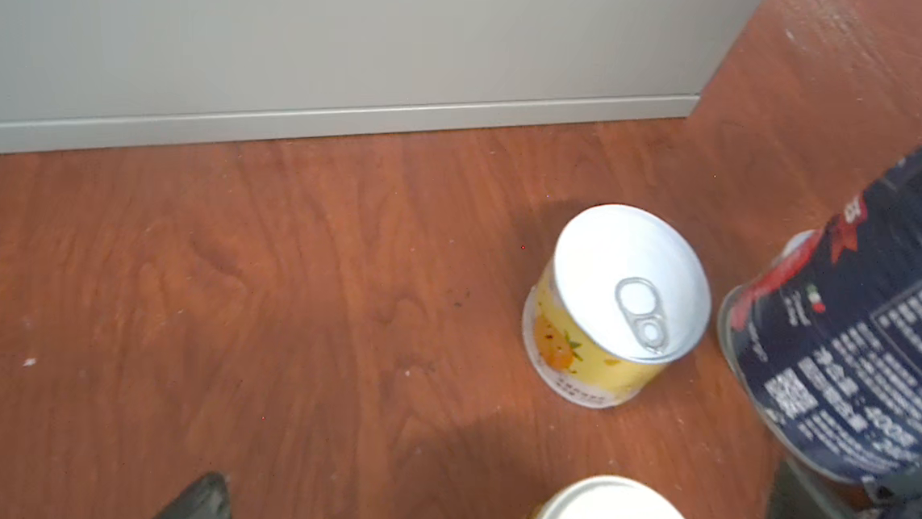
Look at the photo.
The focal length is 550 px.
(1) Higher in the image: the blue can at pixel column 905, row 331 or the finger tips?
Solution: In the image, the blue can at pixel column 905, row 331 appears higher than the finger tips.
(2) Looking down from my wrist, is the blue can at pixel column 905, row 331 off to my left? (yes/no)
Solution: No.
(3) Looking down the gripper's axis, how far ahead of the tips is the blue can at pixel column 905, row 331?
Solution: 5.6 centimeters along the approach axis.
